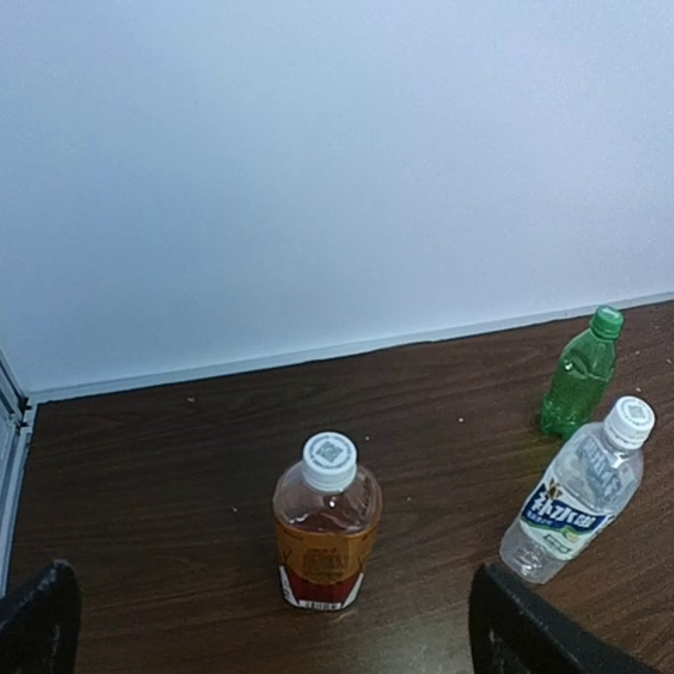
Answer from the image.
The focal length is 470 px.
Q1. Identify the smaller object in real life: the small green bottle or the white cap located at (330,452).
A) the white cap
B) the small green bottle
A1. A

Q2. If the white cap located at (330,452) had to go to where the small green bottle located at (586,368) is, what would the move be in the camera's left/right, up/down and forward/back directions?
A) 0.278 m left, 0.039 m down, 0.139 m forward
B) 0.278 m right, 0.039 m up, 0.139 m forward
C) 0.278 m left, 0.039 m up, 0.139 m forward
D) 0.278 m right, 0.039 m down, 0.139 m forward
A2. B

